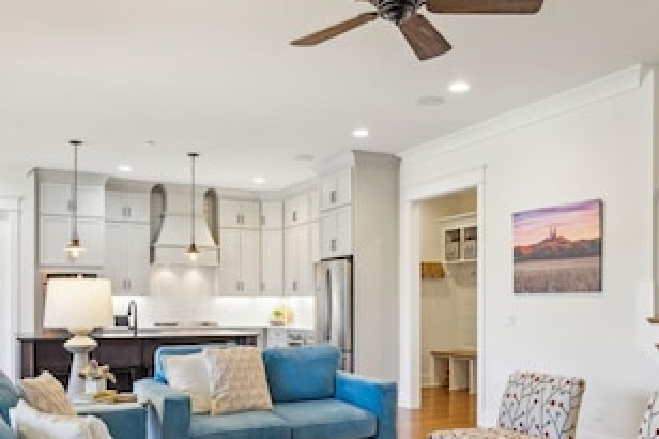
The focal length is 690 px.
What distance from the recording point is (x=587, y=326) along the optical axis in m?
5.21

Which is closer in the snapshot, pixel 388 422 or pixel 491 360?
pixel 388 422

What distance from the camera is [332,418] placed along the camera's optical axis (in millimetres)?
4197

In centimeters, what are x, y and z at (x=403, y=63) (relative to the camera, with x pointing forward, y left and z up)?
(473, -49, 102)

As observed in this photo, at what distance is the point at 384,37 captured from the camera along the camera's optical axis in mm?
4273

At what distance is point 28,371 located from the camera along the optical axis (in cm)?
596

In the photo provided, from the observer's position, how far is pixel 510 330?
5936 mm

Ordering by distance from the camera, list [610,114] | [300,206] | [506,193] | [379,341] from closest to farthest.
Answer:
[610,114], [506,193], [379,341], [300,206]

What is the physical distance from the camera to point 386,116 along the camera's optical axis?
606 centimetres

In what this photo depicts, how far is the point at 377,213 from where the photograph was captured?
7.44m

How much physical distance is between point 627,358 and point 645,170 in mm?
1344

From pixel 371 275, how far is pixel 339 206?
857 mm

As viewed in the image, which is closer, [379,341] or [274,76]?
[274,76]

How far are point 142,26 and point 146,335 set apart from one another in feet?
10.2

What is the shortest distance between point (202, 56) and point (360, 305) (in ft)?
11.4

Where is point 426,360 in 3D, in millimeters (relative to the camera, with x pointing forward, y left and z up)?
(9219, -1337, -1952)

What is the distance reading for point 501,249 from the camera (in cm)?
611

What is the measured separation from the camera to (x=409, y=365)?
710cm

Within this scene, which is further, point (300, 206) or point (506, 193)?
point (300, 206)

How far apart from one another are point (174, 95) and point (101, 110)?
0.83 m

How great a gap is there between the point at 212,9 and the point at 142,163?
176 inches

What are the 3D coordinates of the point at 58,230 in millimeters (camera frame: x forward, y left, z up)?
(8285, 3245, -155)

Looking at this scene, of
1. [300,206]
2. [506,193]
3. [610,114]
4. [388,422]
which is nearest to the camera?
[388,422]
